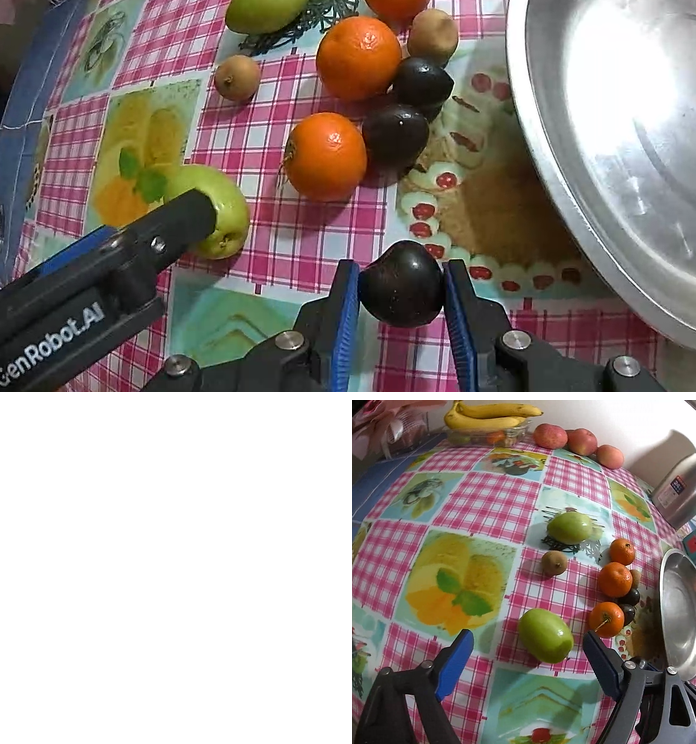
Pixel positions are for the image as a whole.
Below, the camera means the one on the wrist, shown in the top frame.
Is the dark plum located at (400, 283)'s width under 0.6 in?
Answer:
Nope.
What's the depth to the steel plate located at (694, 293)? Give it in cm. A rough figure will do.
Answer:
Approximately 12 cm.
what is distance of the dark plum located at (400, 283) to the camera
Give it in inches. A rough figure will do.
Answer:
Approximately 4 in.
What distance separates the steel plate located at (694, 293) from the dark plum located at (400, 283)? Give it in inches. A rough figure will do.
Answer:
Approximately 5 in.
